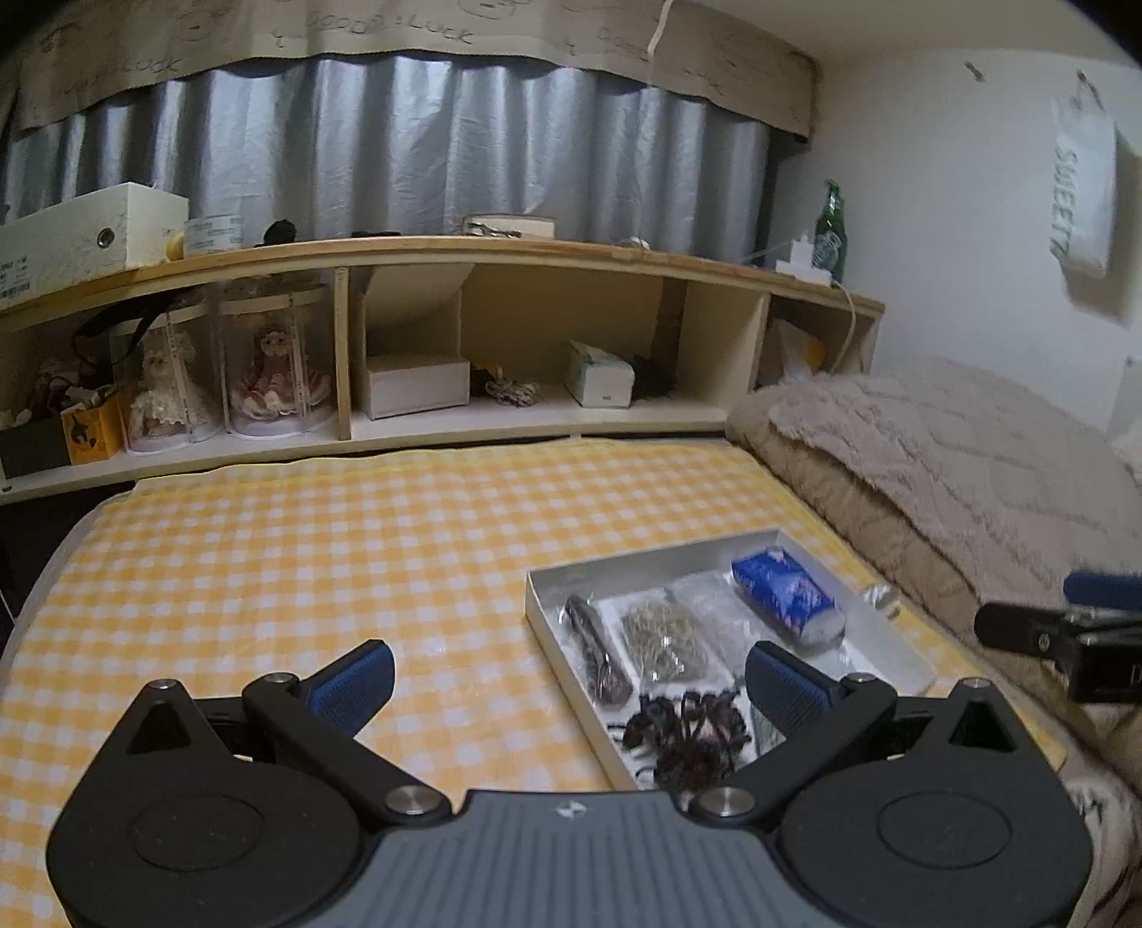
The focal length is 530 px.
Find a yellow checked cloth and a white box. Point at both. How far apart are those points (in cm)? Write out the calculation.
Yellow checked cloth: pixel (212, 581), depth ≈ 45.6 cm
White box: pixel (600, 378), depth ≈ 89.2 cm
Offset across the image ≈ 52.0 cm
Depth offset = 89.2 - 45.6 = 43.6 cm
Distance = sqrt(offset across the image^2 + depth offset^2) = sqrt(52.0^2 + 43.6^2) = 67.9 cm
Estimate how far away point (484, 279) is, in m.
0.883
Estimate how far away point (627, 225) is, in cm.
100.4
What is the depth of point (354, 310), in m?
0.730
